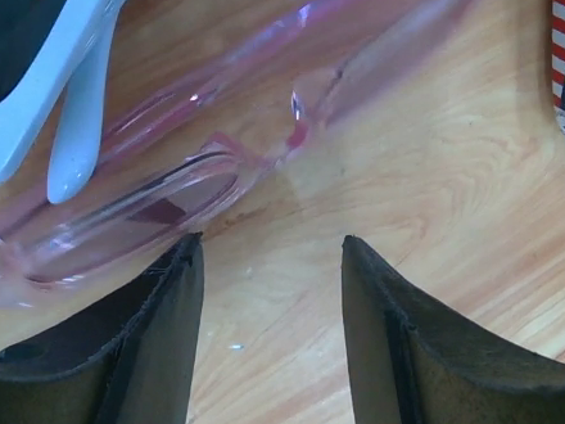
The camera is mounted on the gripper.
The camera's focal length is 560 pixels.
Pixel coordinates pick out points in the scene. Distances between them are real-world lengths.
The straight-line distance between point (135, 231) and point (207, 59) is 4.8 cm.
The nearer to the camera, of point (302, 401) and point (233, 188), is point (233, 188).
The distance between the lens and point (524, 264) is 21.3 cm.
The estimated depth of point (89, 81) from the camera is 10.9 cm.
A string stretched from point (89, 81) to point (524, 264) would measure 17.3 cm.
Measured from the camera, the closer of point (207, 59) and point (87, 316) is point (87, 316).
